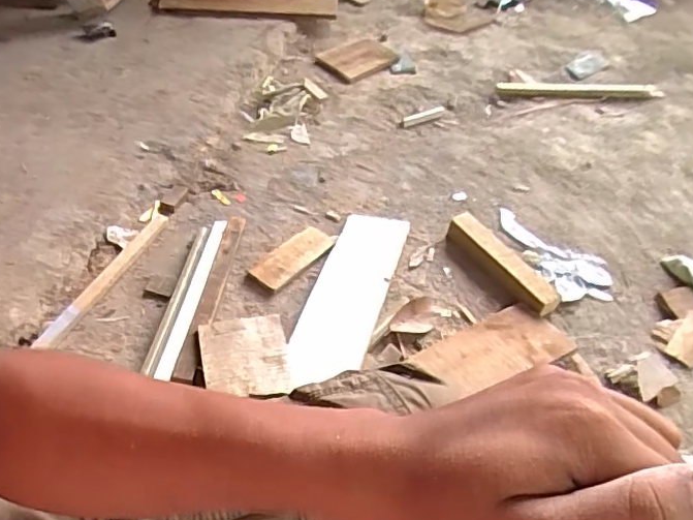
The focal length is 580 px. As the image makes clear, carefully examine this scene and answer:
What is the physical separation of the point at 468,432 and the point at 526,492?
0.03 m

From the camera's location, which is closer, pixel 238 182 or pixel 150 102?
pixel 238 182

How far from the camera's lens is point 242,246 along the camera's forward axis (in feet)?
3.47

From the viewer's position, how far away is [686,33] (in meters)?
1.84

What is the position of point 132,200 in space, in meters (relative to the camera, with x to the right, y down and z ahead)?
(-0.417, -0.117, 1.092)

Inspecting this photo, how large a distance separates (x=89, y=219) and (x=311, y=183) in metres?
0.45

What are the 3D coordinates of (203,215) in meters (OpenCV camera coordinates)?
(-0.281, -0.088, 1.117)

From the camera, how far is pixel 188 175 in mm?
1191

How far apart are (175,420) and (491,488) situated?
0.478 feet

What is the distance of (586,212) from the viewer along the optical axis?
1.23m

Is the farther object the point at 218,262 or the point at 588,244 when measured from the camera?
the point at 588,244

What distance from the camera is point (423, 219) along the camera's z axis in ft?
3.84

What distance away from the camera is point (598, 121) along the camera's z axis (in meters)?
1.46

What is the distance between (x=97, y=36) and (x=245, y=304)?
3.288 ft

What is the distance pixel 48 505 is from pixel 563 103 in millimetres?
1492

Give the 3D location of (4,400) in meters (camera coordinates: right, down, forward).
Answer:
(-0.173, 0.071, 0.278)

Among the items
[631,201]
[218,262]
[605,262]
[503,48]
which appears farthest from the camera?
[503,48]

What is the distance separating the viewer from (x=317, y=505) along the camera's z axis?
0.758ft

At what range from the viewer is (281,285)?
1.00 meters

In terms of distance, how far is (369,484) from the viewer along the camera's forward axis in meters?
0.22

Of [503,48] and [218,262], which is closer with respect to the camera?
[218,262]

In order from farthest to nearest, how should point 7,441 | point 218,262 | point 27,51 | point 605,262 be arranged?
point 27,51
point 605,262
point 218,262
point 7,441

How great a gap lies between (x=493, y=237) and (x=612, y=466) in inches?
37.12
